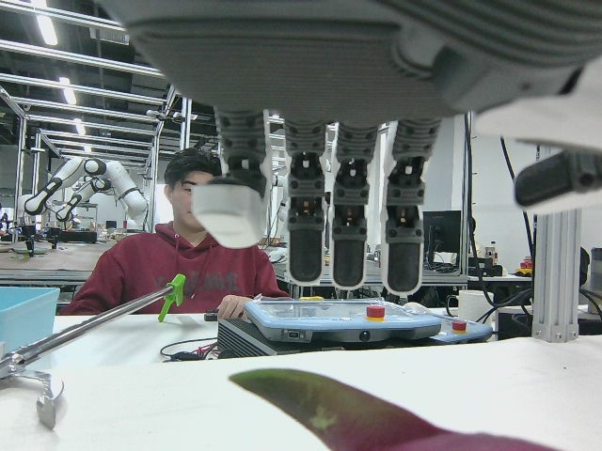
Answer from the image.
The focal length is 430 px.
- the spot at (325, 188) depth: 0.209 metres
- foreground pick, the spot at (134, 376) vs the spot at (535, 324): the spot at (134, 376)
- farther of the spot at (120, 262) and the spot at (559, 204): the spot at (120, 262)
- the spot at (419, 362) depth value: 0.522 metres
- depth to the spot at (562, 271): 0.683 metres
